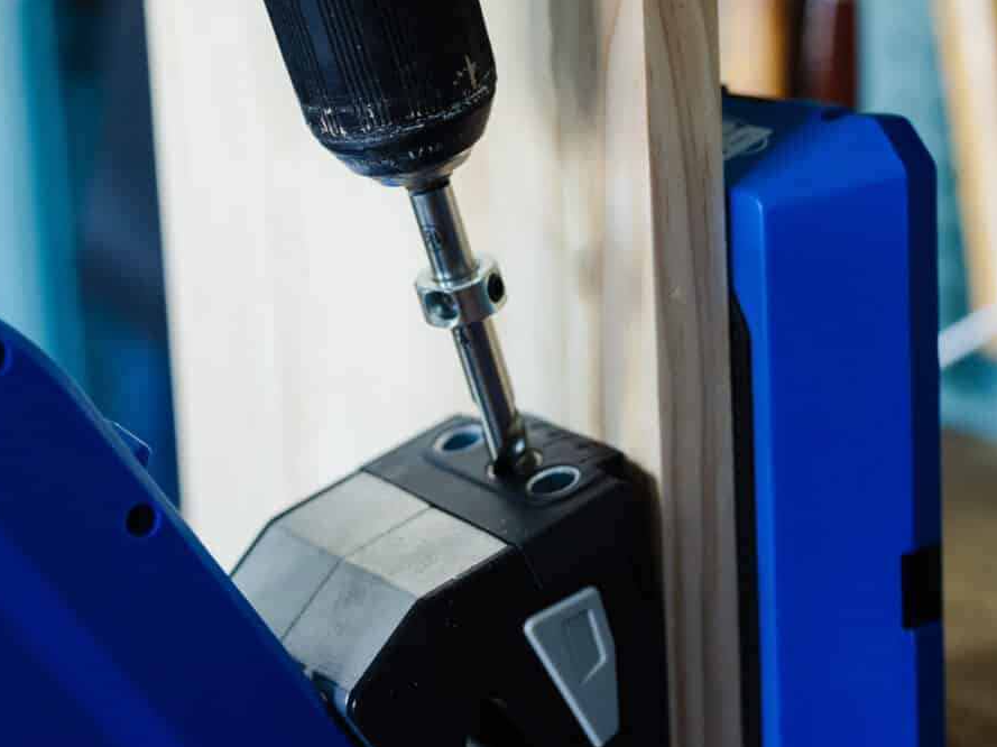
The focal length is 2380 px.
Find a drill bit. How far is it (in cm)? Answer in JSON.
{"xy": [471, 322], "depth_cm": 45.3}
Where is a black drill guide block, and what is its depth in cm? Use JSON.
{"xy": [474, 662], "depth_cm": 44.5}
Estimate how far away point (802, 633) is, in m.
0.462
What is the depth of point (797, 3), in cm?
89.3
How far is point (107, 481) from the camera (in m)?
0.400
